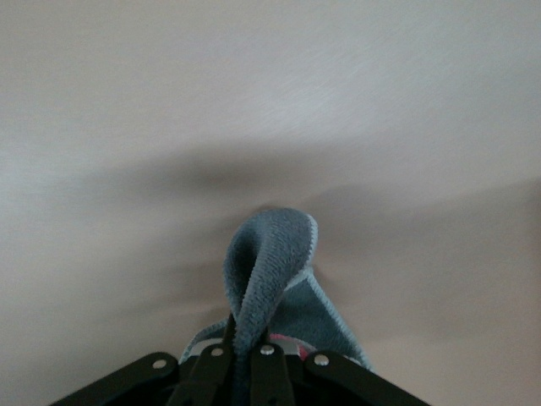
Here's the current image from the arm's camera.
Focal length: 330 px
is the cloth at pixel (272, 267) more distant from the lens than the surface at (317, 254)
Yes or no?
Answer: No.
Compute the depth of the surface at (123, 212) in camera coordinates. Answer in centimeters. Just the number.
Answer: 22.5
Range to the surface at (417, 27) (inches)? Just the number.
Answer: 7.9
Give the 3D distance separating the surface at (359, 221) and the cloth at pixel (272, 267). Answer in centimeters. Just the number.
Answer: 11.1
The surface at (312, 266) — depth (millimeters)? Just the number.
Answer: 230
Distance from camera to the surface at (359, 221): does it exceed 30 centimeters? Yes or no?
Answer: No.
